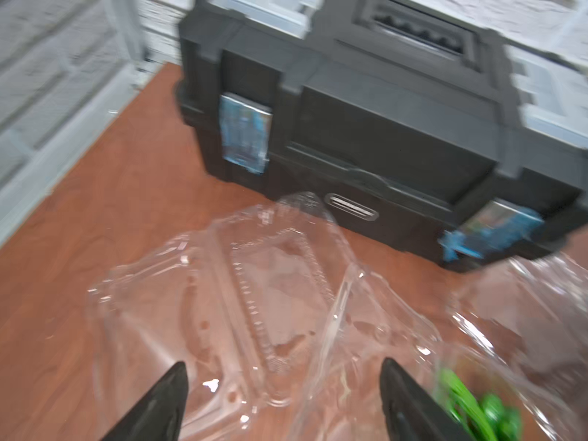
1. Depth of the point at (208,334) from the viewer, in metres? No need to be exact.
0.25
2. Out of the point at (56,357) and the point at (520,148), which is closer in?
point at (520,148)
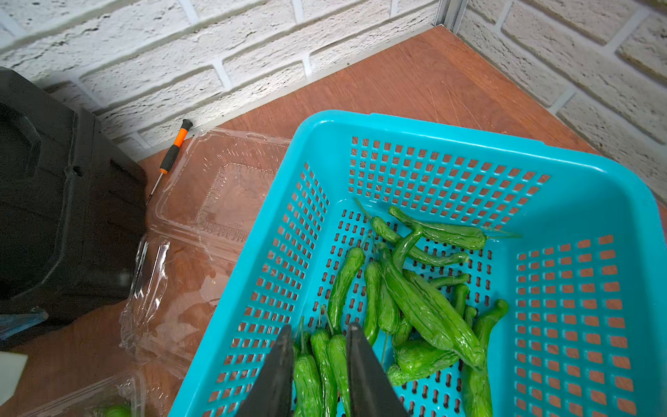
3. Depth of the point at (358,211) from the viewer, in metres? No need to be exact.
0.28
